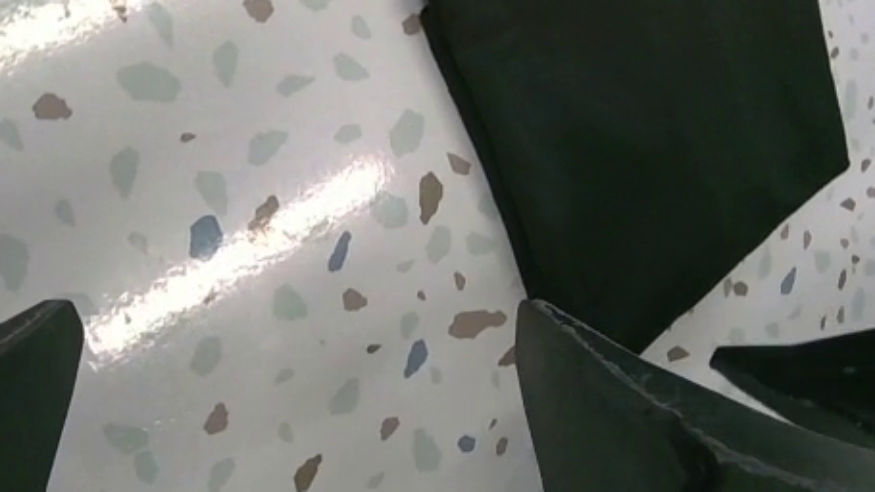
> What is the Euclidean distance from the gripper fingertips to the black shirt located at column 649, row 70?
roughly 263 mm
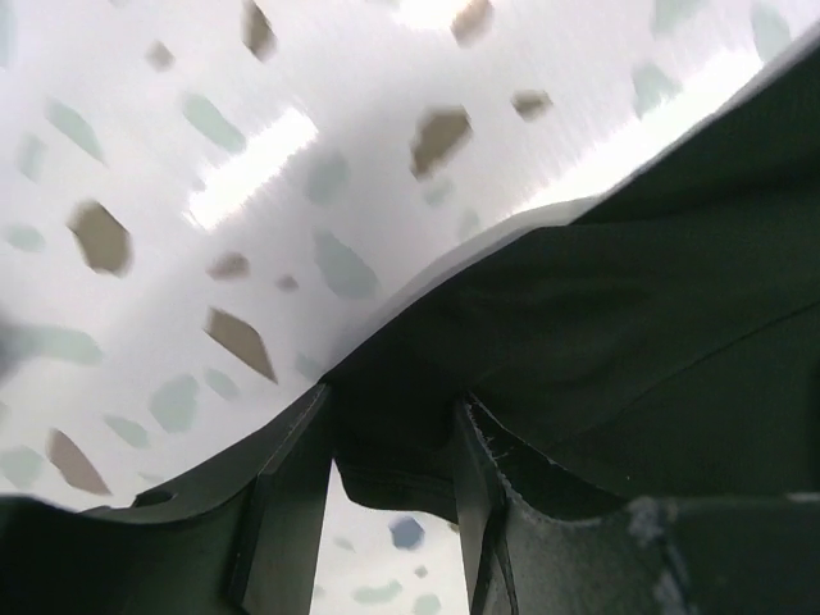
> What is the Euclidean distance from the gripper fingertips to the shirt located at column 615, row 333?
roughly 67 mm
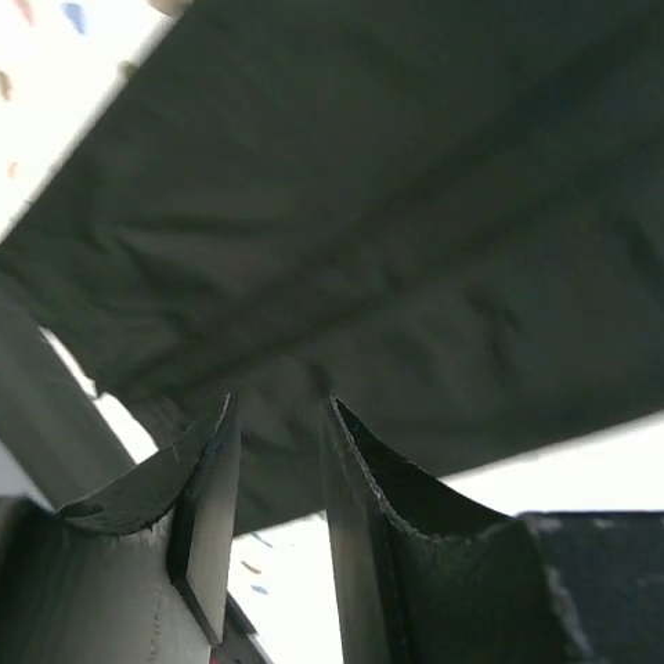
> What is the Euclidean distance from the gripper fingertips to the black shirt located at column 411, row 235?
roughly 100 mm
